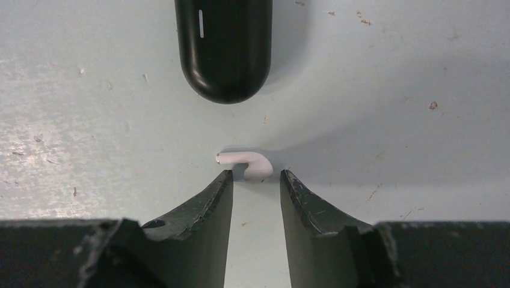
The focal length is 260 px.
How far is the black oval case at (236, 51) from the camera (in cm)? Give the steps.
Physical size ≈ 3.8 cm
Endpoints: (180, 51), (270, 51)
Size in the image = 270 − 180 = 90 px
Distance from the camera = focal length × physical size / size in the image = 260 × 3.8 / 90 = 11.0 cm
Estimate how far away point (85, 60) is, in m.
0.13
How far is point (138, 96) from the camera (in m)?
0.13
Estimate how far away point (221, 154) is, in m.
0.14
